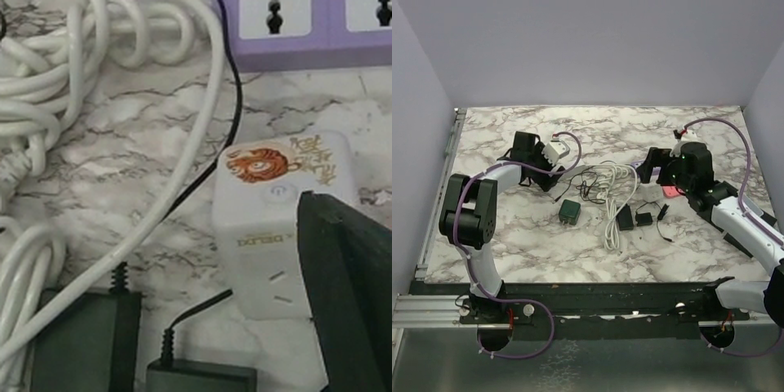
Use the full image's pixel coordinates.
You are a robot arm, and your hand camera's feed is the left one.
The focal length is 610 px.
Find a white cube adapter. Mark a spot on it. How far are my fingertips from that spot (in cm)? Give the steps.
Where the fingertips would meet: at (125, 209), depth ≈ 14.9 cm
White cube adapter: at (279, 203), depth ≈ 22.9 cm
Forward = object depth - fingertip depth = 22.9 - 14.9 = 8.0 cm
Right of the fingertips ≈ 5.5 cm
Down from the fingertips ≈ 0.8 cm
Straight-line distance = √(forward² + right² + down²) = √(8.0² + 5.5² + 0.8²) = 9.7 cm
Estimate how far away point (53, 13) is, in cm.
36.7
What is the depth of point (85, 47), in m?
0.321
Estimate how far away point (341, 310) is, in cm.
11.6
